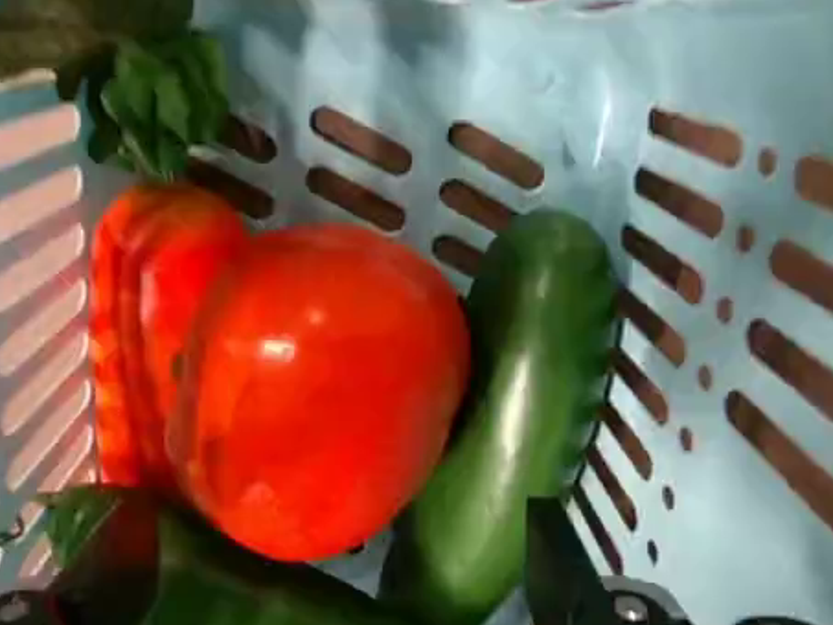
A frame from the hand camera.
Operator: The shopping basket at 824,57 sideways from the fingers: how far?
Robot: 3.3 in right
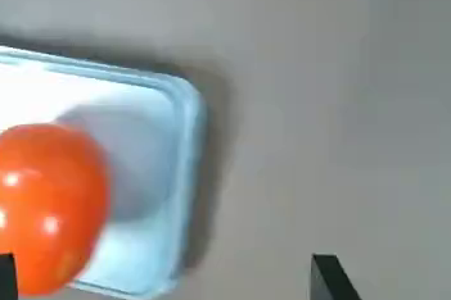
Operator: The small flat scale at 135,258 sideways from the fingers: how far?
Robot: 1.1 in left
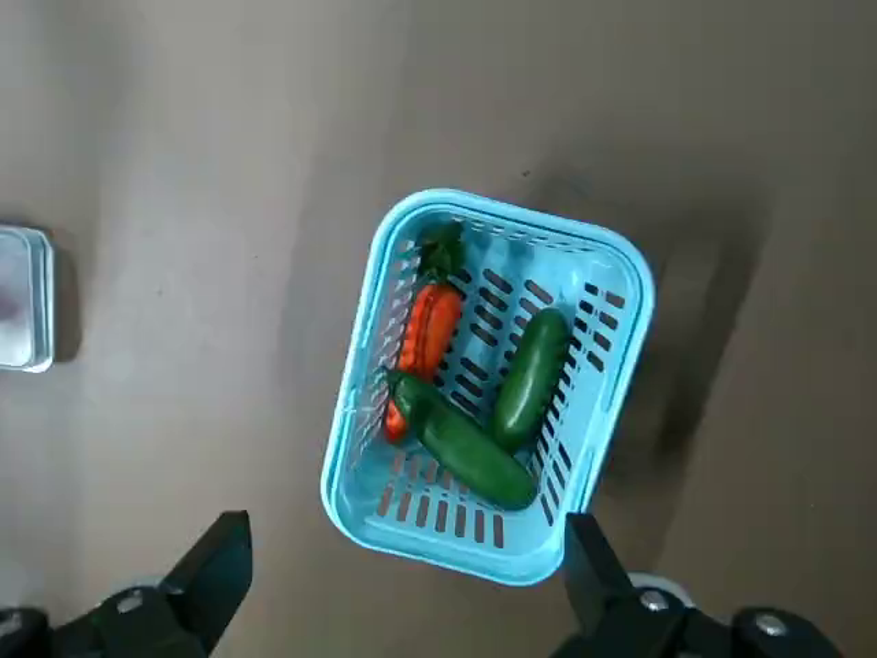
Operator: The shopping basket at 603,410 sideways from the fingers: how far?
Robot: 5.0 in right
